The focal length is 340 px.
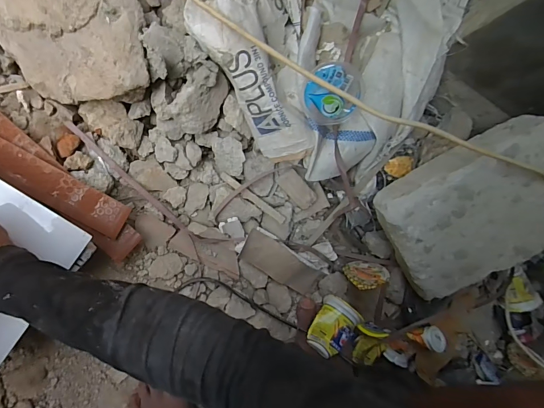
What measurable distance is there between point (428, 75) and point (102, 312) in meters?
0.517

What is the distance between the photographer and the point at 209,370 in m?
0.291

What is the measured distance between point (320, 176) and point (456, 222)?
8.17 inches

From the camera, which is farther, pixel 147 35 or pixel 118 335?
pixel 147 35

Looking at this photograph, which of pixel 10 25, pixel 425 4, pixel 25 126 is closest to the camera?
pixel 10 25

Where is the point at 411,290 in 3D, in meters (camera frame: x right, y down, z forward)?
(0.245, 0.154, 0.635)

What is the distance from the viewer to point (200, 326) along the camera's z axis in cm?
29.8

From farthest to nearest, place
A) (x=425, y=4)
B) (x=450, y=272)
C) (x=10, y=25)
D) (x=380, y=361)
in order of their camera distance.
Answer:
(x=380, y=361) > (x=450, y=272) > (x=425, y=4) > (x=10, y=25)

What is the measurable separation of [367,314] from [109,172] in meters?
0.504

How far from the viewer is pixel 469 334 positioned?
0.782 meters

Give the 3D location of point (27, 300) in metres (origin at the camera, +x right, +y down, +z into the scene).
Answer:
(-0.205, 0.081, 0.262)

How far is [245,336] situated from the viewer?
0.303 metres

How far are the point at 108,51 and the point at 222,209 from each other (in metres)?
0.265

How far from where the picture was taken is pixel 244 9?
1.319 feet

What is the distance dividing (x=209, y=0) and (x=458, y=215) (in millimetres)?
454

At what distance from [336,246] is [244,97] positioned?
1.088ft

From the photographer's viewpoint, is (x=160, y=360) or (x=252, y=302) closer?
(x=160, y=360)

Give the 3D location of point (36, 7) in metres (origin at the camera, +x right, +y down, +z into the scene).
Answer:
(-0.277, -0.232, 0.371)

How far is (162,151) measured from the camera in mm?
486

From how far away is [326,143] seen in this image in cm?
52.4

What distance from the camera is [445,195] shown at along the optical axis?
20.14 inches

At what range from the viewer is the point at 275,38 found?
1.504 ft

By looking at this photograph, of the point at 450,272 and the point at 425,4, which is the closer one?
the point at 425,4
